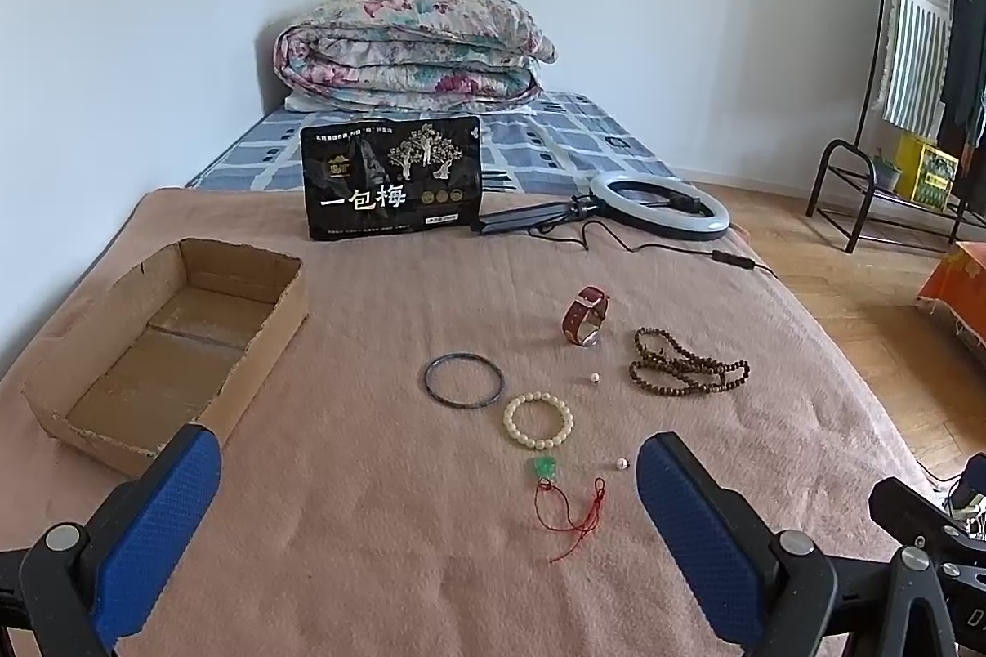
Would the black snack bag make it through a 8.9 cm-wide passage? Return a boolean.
false

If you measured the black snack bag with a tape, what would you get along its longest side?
23.3 cm

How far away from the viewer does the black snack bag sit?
63.5 cm

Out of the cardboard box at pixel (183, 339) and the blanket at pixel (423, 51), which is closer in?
the cardboard box

